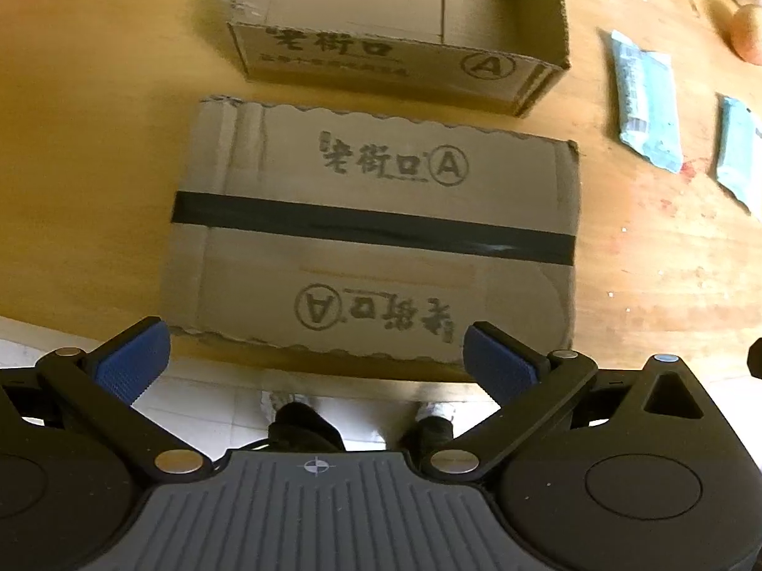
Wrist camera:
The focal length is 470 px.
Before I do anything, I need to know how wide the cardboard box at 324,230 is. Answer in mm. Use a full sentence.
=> The estimated width of the cardboard box at 324,230 is 125 millimetres.
